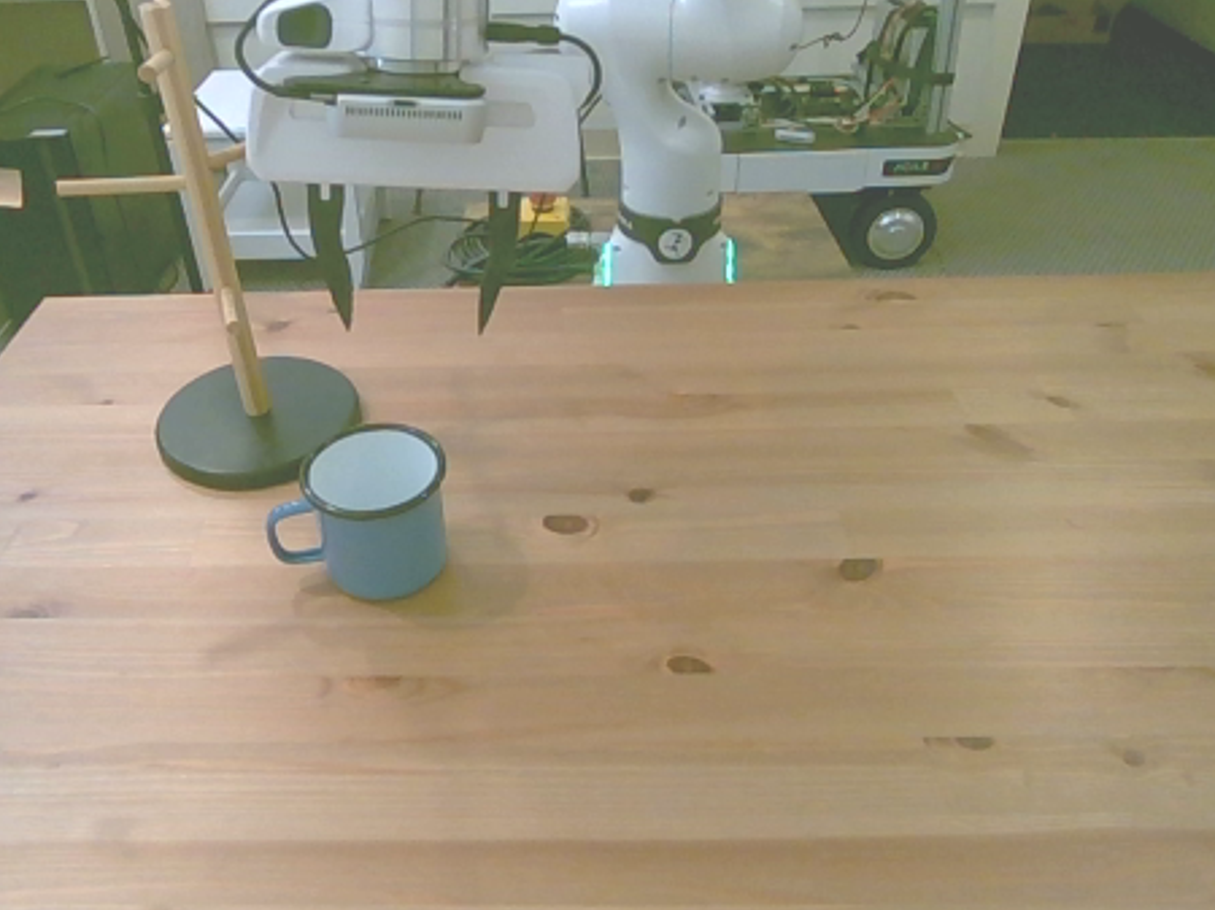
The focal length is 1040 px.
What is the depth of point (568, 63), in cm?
60.8
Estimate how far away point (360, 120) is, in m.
0.61
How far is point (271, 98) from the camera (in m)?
0.60
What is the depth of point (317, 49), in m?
0.58
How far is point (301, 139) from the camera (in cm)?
61.4
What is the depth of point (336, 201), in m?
0.64
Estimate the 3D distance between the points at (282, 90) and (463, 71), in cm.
10.5
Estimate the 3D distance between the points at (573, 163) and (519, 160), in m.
0.03
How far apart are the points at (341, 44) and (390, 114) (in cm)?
5.3
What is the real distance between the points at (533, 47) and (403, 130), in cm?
9.0
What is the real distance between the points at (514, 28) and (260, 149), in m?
0.17
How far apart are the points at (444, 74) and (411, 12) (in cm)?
4.5
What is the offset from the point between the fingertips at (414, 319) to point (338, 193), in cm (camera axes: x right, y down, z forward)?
-4.1, -7.5, -5.0
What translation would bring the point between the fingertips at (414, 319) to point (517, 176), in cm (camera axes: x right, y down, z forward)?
6.7, -8.3, -6.2
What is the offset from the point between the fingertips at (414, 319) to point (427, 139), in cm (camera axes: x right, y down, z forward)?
1.5, -10.3, -7.2
